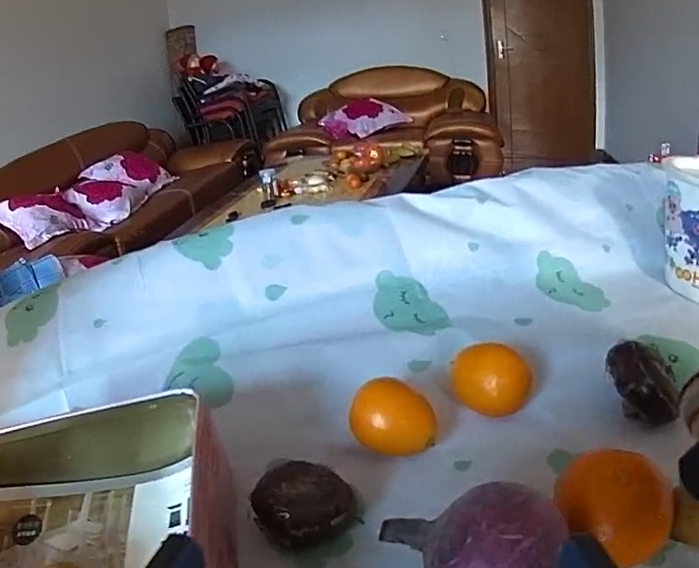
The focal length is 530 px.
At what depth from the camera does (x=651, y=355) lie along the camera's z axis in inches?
8.73

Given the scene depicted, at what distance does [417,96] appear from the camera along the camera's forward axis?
359.7 cm

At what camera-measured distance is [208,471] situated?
0.606 feet

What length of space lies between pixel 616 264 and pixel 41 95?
134.62 inches

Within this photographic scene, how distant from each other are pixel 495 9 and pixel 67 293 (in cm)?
425.2

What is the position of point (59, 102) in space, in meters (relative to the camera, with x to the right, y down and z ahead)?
(-1.859, -1.277, 2.897)

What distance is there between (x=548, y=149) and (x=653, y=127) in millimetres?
1176

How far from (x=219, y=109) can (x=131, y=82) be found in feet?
2.456

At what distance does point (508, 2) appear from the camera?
3648mm

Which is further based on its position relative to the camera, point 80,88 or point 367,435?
point 80,88

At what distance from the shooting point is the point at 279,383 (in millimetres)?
288

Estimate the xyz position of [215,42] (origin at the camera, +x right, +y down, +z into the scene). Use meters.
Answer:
(-1.147, -2.143, 4.097)

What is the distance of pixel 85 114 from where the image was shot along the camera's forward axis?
314.2 centimetres

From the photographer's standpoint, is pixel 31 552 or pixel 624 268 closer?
pixel 31 552

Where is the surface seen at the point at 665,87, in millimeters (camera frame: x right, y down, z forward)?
(1889, -1344, 2675)

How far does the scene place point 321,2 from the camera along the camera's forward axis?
384.1 centimetres

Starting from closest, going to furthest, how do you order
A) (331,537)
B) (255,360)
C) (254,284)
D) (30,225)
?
(331,537) < (255,360) < (254,284) < (30,225)

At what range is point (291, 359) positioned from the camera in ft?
0.997

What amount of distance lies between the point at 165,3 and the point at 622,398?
16.141 ft

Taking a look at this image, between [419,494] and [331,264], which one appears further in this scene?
[331,264]

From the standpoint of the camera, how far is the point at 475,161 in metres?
3.162

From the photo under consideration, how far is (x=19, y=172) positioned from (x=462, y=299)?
9.199 feet

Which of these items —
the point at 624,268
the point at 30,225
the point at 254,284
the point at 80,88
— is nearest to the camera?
the point at 254,284
